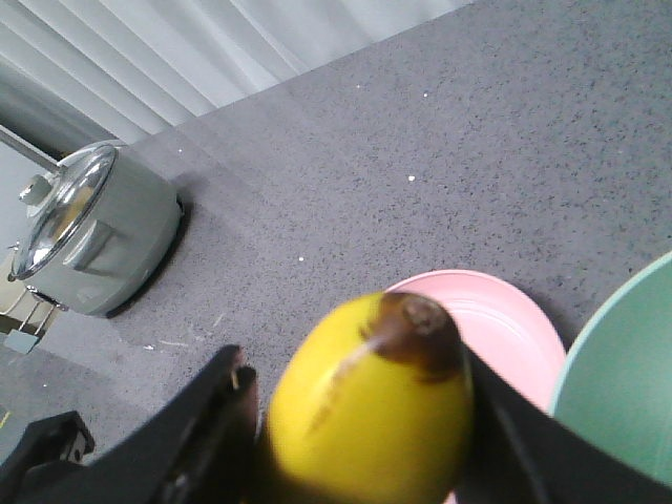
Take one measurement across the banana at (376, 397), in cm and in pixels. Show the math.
Real span ≈ 3.3 cm
Endpoints: (272, 397), (471, 397)
Apparent span = 471 − 272 = 199 px
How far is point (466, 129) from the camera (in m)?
0.495
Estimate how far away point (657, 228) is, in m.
0.323
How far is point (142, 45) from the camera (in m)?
0.920
